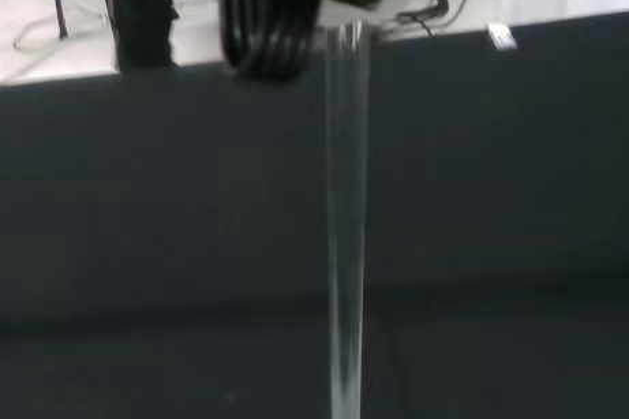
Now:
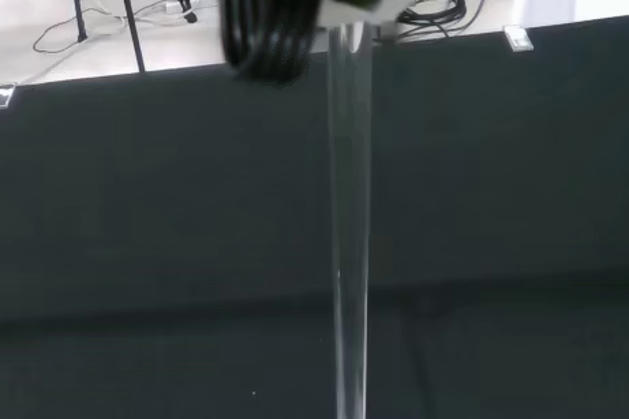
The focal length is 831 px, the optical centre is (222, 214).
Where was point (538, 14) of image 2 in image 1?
[524, 12]
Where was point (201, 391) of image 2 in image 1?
[177, 393]
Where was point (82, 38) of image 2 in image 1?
[63, 37]
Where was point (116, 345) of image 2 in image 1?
[90, 347]
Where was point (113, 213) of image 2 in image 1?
[89, 211]
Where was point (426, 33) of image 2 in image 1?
[409, 30]
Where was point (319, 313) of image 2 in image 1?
[299, 312]
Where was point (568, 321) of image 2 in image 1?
[552, 318]
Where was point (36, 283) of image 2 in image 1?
[8, 283]
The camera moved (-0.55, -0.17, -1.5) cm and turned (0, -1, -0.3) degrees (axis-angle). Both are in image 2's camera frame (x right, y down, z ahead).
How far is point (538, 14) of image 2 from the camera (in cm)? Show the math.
Same point in image 1: (524, 12)
Lens distortion: small
Corrected for the turn = (524, 12) rotated by (0, 1, 0.3) degrees = (542, 12)
Disparity in x = 542 - 538 = 4 px, too small to triangulate
Depth by eye ≈ 160.0 cm
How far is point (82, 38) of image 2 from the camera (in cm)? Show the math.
Same point in image 1: (63, 37)
Lens distortion: small
Corrected for the turn = (63, 37) rotated by (0, 1, 0.3) degrees = (79, 37)
Disparity in x = 79 - 82 = -3 px, too small to triangulate
Depth by eye ≈ 255.5 cm
